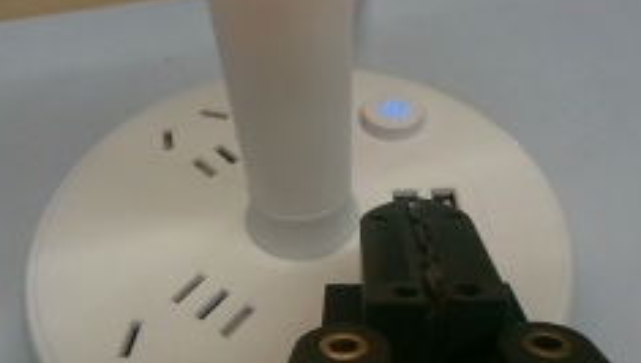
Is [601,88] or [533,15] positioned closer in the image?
[601,88]

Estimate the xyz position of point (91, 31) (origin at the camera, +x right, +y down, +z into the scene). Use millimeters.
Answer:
(-90, -59, 246)

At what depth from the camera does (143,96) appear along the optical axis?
213 mm

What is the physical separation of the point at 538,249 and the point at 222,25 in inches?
3.04

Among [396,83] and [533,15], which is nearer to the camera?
[396,83]

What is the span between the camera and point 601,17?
24.3 centimetres

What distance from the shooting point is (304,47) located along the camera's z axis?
9.2cm

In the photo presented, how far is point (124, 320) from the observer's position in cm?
11.4

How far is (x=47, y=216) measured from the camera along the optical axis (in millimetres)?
134

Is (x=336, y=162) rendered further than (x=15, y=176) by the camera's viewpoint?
No

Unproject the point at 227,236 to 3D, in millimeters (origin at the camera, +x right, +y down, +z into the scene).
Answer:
(-20, 12, 127)

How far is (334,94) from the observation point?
10.2 centimetres

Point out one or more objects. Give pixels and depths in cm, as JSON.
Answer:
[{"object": "white stem", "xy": [276, 69], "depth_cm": 9.4}, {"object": "small button", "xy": [391, 113], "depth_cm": 15.0}]

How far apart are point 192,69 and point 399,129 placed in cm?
10.5

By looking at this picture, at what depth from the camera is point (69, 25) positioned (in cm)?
25.0

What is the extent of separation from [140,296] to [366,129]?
0.221 ft

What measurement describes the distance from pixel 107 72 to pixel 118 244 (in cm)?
11.6

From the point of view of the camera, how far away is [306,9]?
89mm
